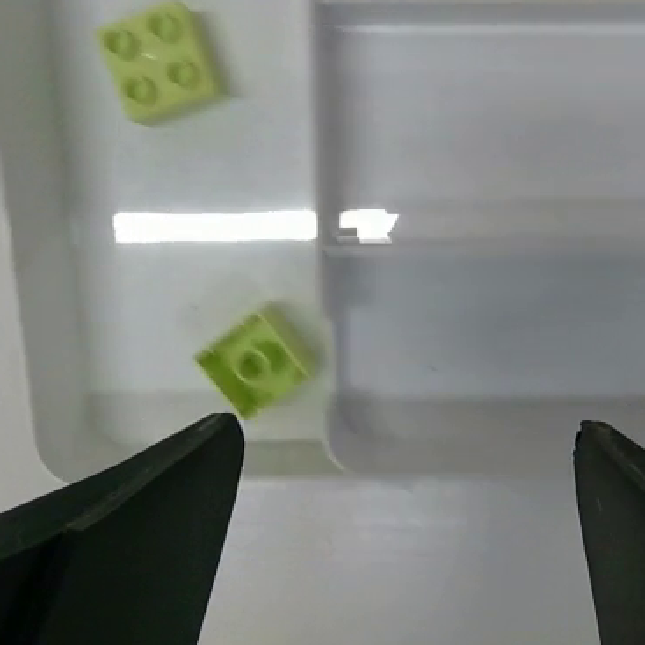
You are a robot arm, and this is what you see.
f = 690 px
Question: I'd like the distance from the camera to the light green lego at pixel (155, 51).
Answer: 234 millimetres

Question: Determine whether the light green lego at pixel (155, 51) is narrower than 80 millimetres. Yes or no?
Answer: yes

